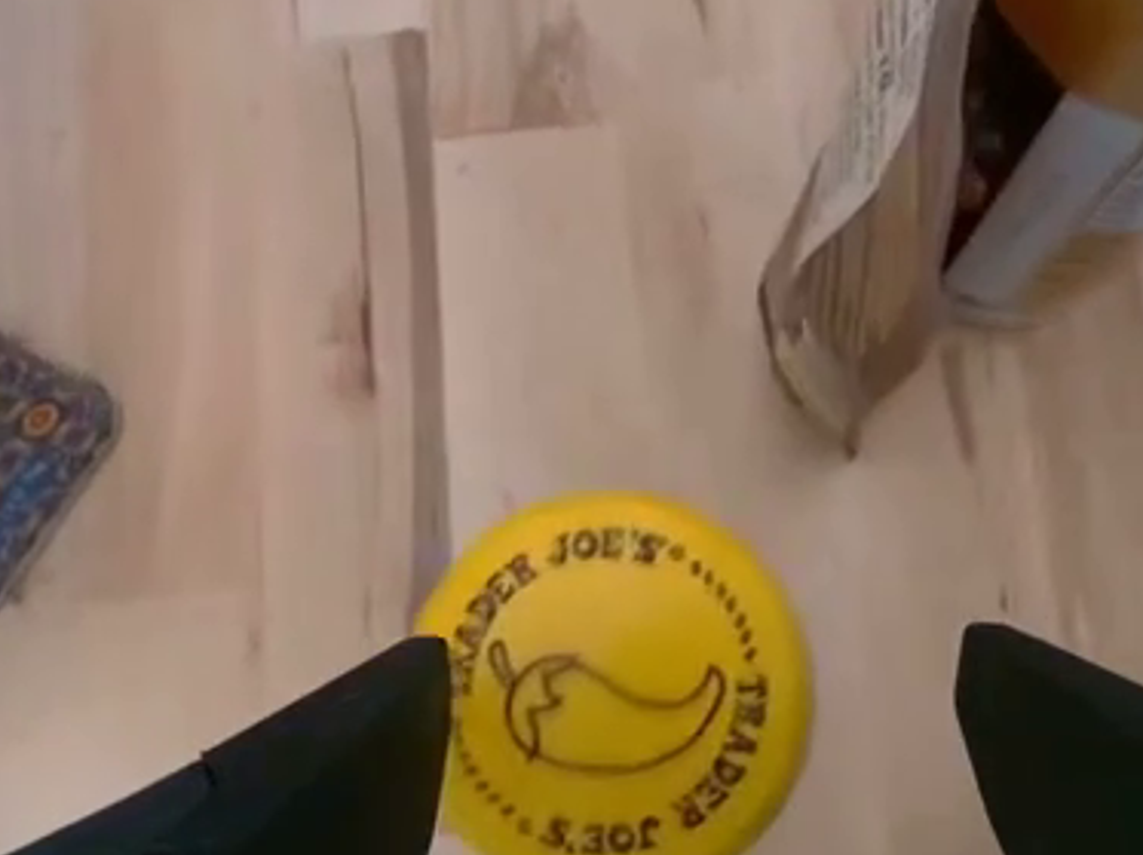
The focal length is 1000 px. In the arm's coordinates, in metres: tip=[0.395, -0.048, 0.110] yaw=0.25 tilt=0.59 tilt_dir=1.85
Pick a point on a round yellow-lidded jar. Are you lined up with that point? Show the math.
Round yellow-lidded jar: pixel (611, 691)
Where the gripper would land: (708, 687)
Gap right in the image ≈ -0.010 m
Gap up in the image ≈ 0.000 m
Image right, in the arm's axes = (cos(yaw), sin(yaw)) = (cos(0.25), sin(0.25)) = (0.969, 0.247)
Image up, in the arm's axes = (-sin(yaw), cos(yaw)) = (-0.247, 0.969)
Move = gap right × image right + gap up × image up = -0.010 × (0.969, 0.247) + 0.000 × (-0.247, 0.969) = (-0.010, -0.002) m
Goal = tip + move = (0.395, -0.048) + (-0.010, -0.002) = (0.385, -0.050) m
Distance to move = √((-0.010)² + (-0.002)²) = 0.010 m
Lined up (within 0.02 m)? 0.010 < 0.02, so yes
